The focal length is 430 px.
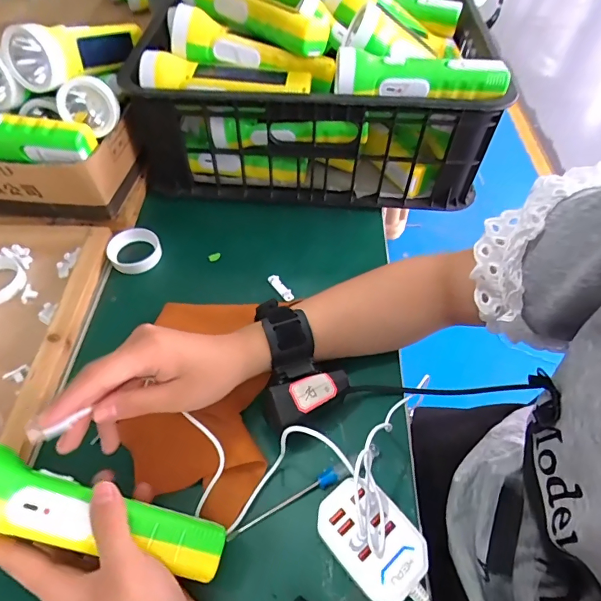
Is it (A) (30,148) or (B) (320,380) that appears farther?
(A) (30,148)

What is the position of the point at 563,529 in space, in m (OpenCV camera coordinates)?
(0.157, 0.136, 0.253)

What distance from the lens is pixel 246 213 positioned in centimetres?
53.6

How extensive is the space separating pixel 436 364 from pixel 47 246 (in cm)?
48.4

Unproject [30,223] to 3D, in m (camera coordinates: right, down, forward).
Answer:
(-0.299, -0.086, 0.471)

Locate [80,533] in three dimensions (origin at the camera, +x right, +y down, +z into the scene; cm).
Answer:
(-12.7, 13.5, 24.6)

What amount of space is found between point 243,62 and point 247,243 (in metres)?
0.213

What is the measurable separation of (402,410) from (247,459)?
13.7 centimetres

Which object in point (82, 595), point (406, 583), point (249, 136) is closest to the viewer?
point (82, 595)

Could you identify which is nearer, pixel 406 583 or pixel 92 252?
pixel 406 583

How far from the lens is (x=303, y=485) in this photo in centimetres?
32.9

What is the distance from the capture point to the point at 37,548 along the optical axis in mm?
244

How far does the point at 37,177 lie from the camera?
42.9 cm

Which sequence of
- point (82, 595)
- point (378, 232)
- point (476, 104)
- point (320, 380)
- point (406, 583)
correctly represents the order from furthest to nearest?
point (378, 232) → point (476, 104) → point (320, 380) → point (406, 583) → point (82, 595)

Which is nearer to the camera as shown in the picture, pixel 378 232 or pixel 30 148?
pixel 30 148

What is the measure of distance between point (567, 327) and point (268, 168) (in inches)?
13.59

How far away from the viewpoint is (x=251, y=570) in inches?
11.64

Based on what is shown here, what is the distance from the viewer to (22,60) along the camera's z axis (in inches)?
15.40

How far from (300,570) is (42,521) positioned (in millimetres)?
170

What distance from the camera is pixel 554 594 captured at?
11.46 inches

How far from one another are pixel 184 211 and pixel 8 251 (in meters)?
0.196

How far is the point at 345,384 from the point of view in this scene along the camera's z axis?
350mm

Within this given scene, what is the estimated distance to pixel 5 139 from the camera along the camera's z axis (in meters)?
0.404
